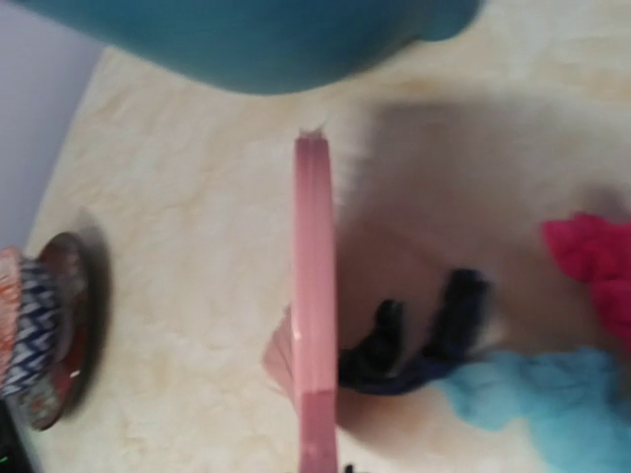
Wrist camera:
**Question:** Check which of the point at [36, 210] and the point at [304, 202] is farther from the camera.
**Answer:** the point at [36, 210]

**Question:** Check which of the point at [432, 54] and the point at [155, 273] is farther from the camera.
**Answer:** the point at [155, 273]

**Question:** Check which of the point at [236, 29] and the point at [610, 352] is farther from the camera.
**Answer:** the point at [236, 29]

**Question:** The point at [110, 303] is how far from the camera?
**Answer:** 0.347 m

